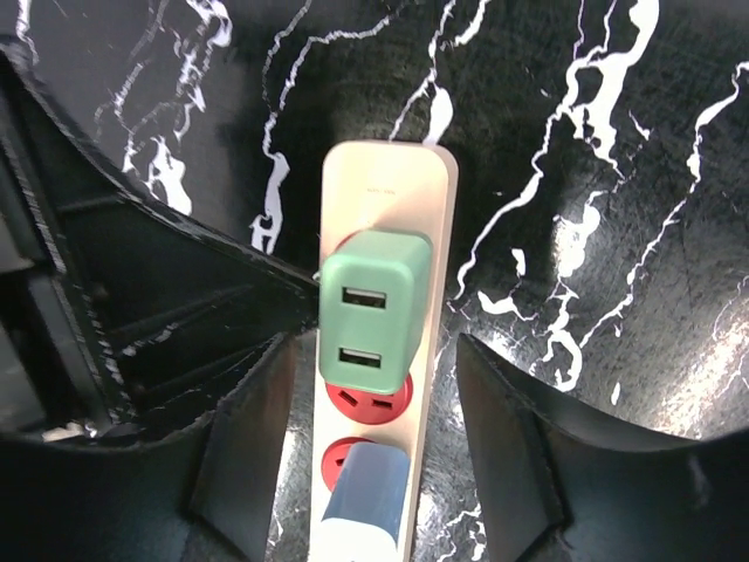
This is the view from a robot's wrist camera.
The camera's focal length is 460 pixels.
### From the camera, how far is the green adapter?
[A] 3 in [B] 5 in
[B]

